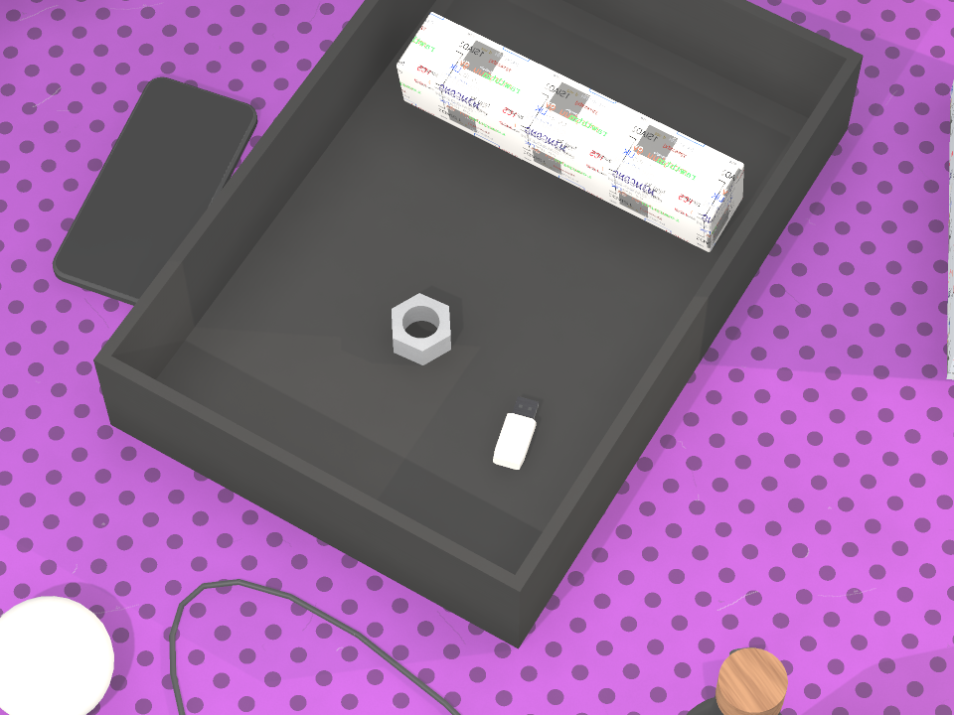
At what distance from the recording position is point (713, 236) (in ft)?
5.00

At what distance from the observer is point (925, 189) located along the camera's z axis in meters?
1.56

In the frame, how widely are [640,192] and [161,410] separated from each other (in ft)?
0.97

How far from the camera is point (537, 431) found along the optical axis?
1484 mm

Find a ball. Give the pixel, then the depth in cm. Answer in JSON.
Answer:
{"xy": [53, 658], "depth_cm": 135.6}

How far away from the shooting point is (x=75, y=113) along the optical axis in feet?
5.21

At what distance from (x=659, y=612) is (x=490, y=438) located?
13.6cm

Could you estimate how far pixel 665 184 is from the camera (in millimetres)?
1508

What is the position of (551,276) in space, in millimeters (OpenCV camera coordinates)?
(42, -46, 1531)

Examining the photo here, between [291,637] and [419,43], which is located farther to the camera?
[419,43]

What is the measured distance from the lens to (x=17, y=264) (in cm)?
154.0

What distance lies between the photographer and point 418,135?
157.7 cm

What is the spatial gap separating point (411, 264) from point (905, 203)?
11.28 inches

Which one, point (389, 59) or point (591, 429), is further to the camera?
point (389, 59)

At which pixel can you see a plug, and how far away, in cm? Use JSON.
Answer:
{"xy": [516, 434], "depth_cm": 147.4}

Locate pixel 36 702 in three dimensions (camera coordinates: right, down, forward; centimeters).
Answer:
(-22.1, 17.3, 136.0)

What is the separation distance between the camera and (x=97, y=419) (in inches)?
58.75

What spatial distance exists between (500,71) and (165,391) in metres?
0.28

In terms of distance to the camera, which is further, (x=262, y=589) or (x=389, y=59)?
(x=389, y=59)
